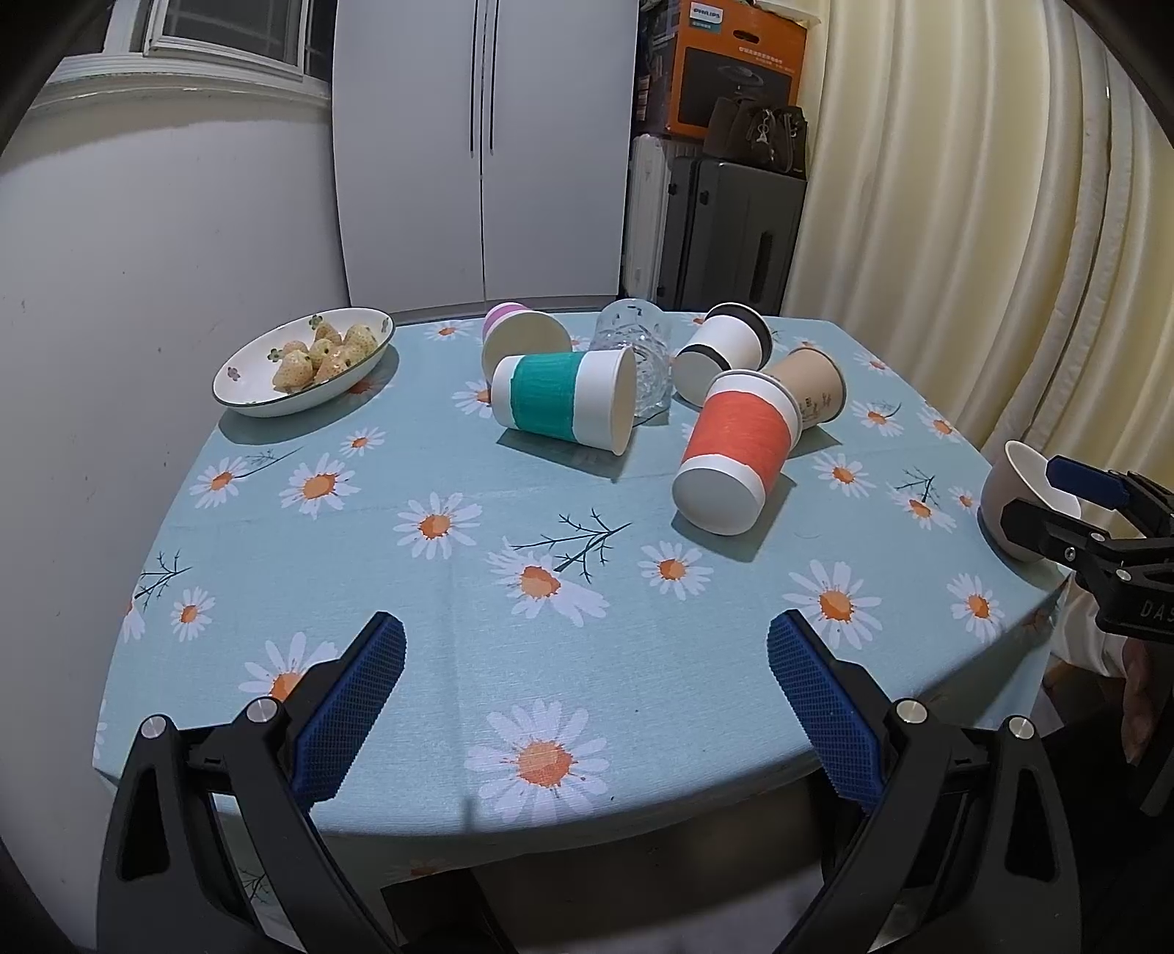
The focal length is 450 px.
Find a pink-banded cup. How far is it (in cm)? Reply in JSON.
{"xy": [522, 336], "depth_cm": 34.1}
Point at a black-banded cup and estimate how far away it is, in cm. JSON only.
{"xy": [723, 353], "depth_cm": 35.0}
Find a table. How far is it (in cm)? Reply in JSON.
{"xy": [441, 588], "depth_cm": 23.5}
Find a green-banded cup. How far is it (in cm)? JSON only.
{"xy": [566, 401], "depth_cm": 29.0}
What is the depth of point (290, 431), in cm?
33.2
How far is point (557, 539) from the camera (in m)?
0.266
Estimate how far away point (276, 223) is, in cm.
80.1
